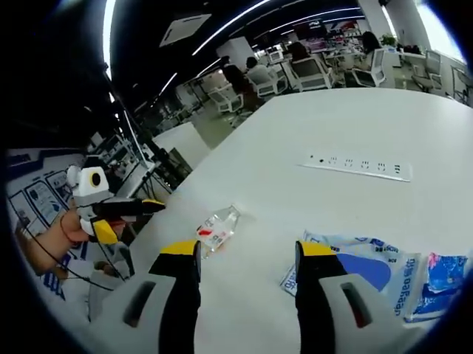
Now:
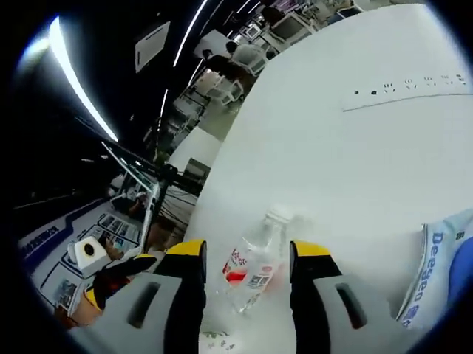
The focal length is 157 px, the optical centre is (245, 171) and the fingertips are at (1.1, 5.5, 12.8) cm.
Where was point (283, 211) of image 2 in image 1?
[240, 207]
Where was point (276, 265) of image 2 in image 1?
[228, 234]
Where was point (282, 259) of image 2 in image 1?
[233, 232]
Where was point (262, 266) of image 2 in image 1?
[221, 231]
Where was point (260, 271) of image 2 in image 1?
[219, 233]
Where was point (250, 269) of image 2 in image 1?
[214, 230]
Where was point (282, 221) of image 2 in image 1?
[239, 212]
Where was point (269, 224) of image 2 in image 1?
[231, 211]
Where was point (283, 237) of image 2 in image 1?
[236, 221]
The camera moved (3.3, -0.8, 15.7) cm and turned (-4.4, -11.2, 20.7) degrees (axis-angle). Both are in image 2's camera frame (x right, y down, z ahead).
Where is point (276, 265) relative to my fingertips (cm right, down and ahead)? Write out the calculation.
In image 1: (228, 234)
Lens distortion: too large to triangulate
Depth ≈ 15.2 cm
Right of the camera ≈ 3.5 cm
Down from the camera ≈ 10.8 cm
Offset = (right, down, depth) − fingertips = (3.5, 10.8, 15.2) − (1.1, 5.5, 12.8) = (2.4, 5.3, 2.4) cm
Between the fingers? no
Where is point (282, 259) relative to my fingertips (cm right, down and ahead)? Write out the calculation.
In image 1: (233, 232)
Lens distortion: too large to triangulate
Depth ≈ 16.3 cm
Right of the camera ≈ 4.5 cm
Down from the camera ≈ 10.6 cm
Offset = (right, down, depth) − fingertips = (4.5, 10.6, 16.3) − (1.1, 5.5, 12.8) = (3.4, 5.1, 3.5) cm
Between the fingers? no
